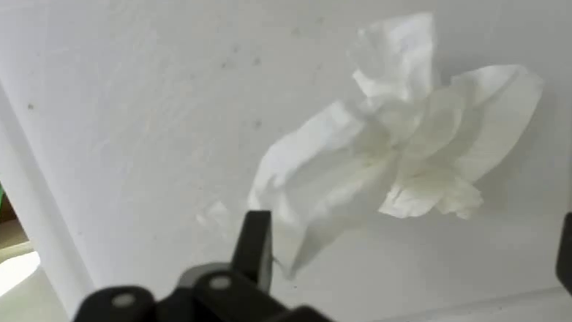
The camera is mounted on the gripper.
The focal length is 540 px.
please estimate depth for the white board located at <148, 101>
About 9.4 in.
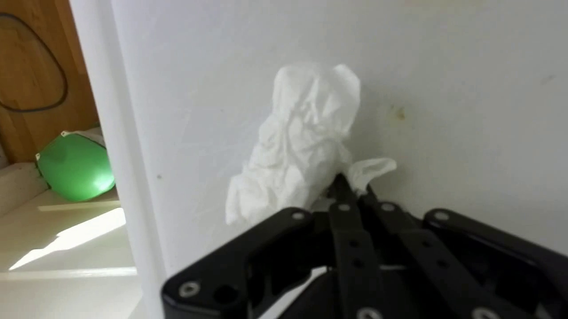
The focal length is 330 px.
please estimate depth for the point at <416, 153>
About 6.7 in.
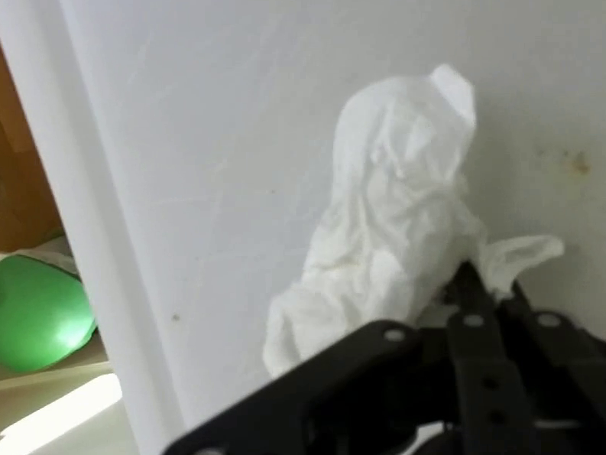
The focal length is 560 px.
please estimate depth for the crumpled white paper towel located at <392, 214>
About 5.8 in.
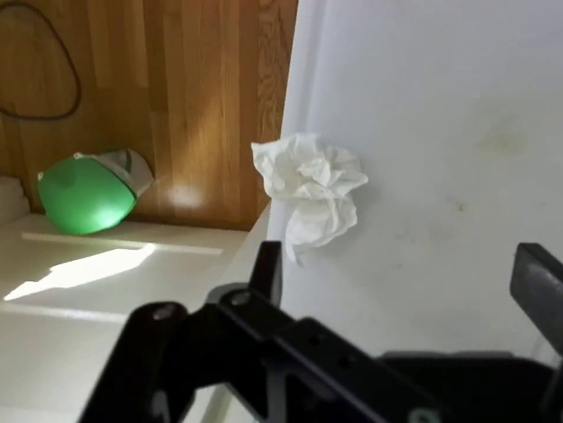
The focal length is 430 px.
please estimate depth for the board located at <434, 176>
About 13.7 in.
